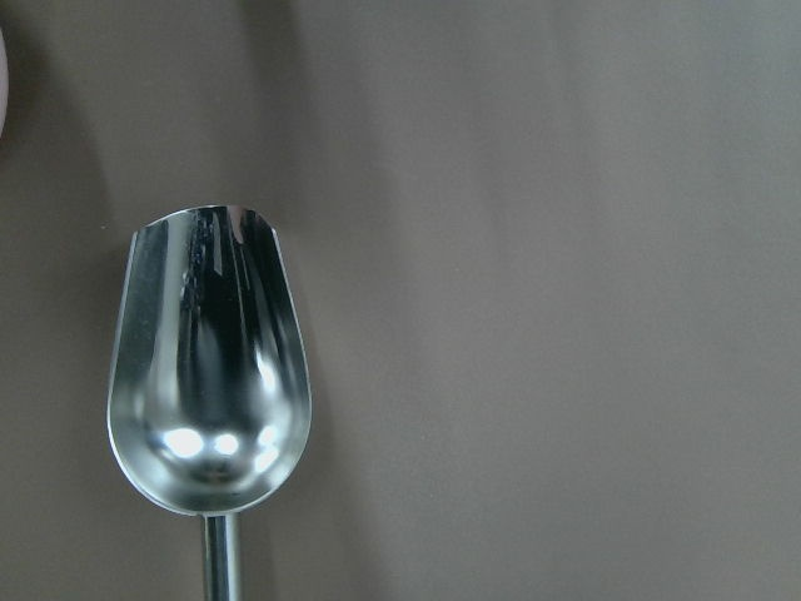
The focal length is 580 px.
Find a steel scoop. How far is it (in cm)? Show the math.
Location: (207, 364)
Opposite edges: (108, 403), (311, 403)
Apparent size = 311 − 108 = 203 px
Actual size ≈ 9.6 cm
Depth = focal length × actual size / apparent size = 580 × 9.6 / 203 = 27.4 cm
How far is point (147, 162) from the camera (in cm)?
29.4
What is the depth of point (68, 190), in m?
0.30
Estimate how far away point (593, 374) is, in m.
0.31
